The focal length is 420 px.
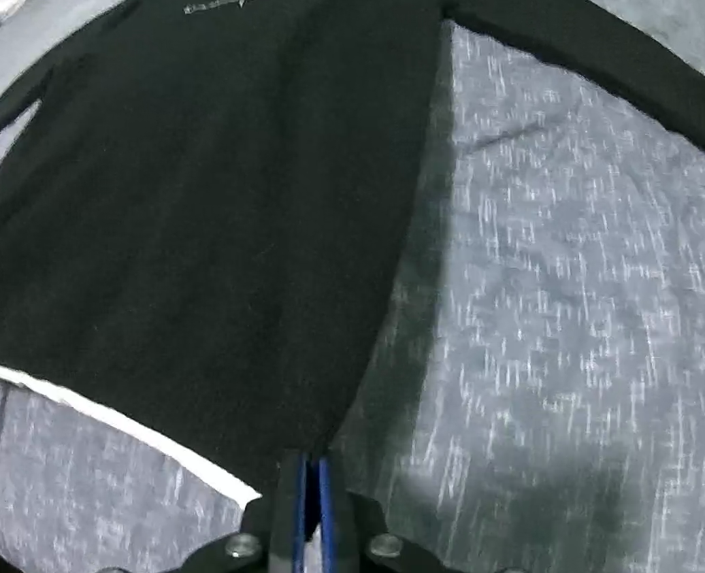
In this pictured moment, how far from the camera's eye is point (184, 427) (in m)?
0.17

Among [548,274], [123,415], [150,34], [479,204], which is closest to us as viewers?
[123,415]

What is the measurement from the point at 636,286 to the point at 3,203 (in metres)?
0.49

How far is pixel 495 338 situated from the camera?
0.19m

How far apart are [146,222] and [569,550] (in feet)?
0.99

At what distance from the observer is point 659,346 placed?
0.17 metres

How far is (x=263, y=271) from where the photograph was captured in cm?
21.2

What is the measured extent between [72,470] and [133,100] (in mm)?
312

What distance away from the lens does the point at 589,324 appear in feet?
0.62

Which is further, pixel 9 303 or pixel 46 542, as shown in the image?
pixel 9 303

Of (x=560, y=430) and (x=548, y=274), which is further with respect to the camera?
(x=548, y=274)

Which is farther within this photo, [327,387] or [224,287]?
[224,287]

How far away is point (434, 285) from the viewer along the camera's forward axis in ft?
0.69

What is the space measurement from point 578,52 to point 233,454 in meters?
0.37

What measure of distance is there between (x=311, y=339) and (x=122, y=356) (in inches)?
4.25

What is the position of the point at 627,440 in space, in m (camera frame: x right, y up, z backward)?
(0.131, -0.064, -0.155)

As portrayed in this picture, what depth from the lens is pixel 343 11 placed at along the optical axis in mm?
315

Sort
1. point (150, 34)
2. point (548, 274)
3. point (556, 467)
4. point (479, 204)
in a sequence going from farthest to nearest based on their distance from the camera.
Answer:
point (150, 34) > point (479, 204) > point (548, 274) > point (556, 467)

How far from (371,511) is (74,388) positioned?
192mm

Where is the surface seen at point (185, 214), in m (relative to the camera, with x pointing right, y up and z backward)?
(-0.102, 0.048, -0.244)

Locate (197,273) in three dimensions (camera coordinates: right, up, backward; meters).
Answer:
(-0.085, 0.009, -0.220)

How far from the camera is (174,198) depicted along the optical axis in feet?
0.83

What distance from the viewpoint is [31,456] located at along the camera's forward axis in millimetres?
198
